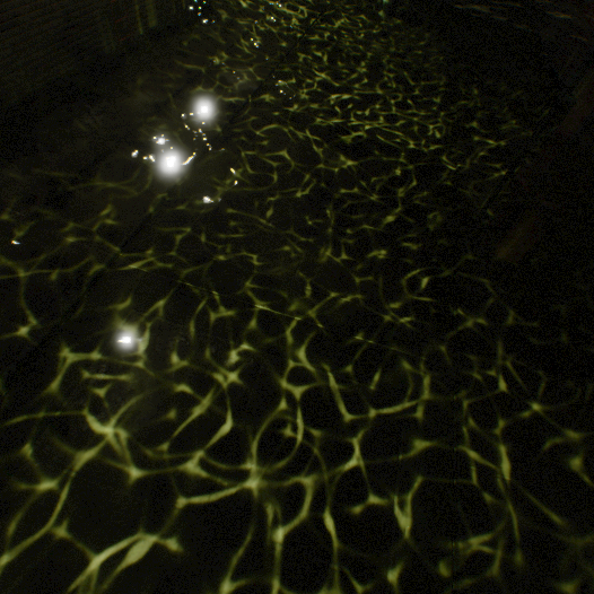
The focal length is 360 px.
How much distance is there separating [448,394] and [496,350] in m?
1.01

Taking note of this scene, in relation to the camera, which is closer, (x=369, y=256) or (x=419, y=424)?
(x=419, y=424)

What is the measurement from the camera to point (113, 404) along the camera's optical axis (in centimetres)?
428

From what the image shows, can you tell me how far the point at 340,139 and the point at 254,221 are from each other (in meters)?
3.24

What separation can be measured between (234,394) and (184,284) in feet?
5.71

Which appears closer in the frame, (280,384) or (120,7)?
(280,384)

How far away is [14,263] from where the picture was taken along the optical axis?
15.6ft

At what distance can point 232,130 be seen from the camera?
7.58m

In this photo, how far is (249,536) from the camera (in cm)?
375

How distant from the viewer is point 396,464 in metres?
4.21

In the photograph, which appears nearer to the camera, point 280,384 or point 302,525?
point 302,525

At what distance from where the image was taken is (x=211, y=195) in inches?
252

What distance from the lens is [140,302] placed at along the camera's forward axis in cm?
494

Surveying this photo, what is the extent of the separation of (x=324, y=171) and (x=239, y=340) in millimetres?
4356

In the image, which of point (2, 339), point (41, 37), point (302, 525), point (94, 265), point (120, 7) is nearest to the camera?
point (302, 525)

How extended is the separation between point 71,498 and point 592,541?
5.14 meters

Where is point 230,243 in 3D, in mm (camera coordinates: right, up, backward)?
(-1079, 896, -5934)

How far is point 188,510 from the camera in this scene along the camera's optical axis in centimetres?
381

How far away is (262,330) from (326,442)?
5.26ft

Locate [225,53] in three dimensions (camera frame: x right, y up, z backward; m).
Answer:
(-1.82, 6.24, -8.98)

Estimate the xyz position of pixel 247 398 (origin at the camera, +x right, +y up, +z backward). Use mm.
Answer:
(-597, -1231, -4529)

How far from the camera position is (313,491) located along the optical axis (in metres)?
4.05

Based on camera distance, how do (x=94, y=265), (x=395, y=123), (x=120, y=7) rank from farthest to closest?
(x=395, y=123), (x=120, y=7), (x=94, y=265)
